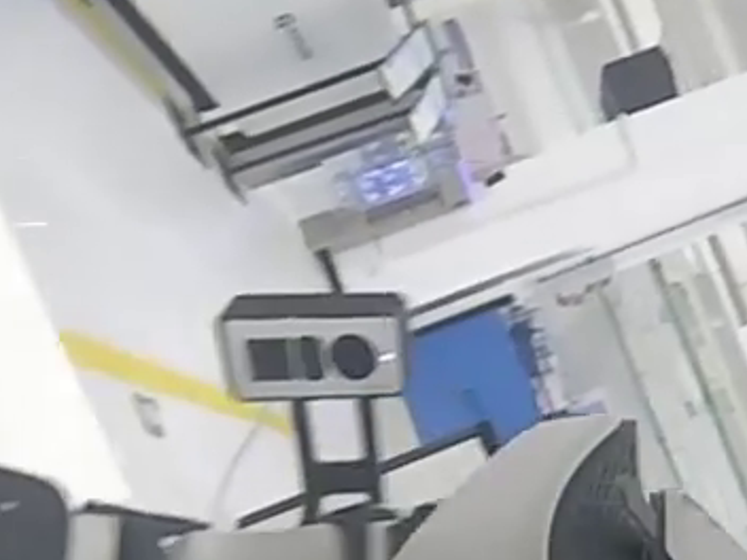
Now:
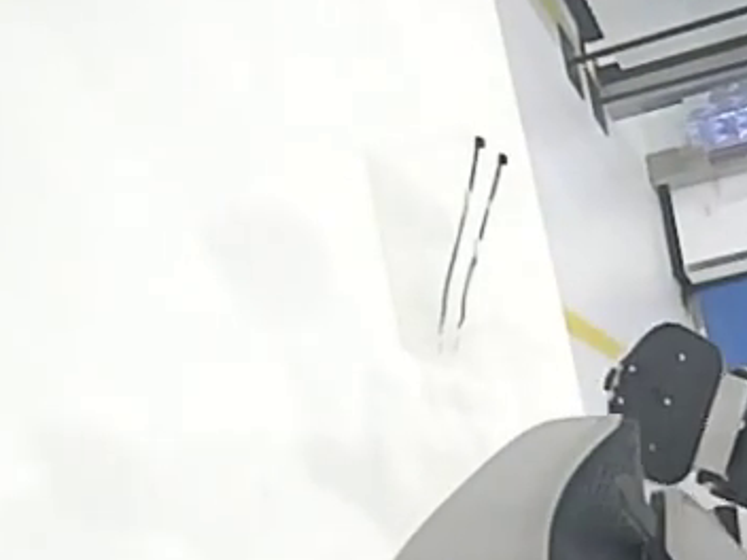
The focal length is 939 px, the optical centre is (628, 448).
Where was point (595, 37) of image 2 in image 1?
[208, 105]
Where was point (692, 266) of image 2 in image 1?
hidden
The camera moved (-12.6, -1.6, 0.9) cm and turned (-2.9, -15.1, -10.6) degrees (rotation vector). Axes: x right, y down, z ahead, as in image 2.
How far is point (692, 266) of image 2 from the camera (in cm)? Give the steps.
In image 1: hidden, so can't triangulate
Depth by eye ~ 348.1 cm
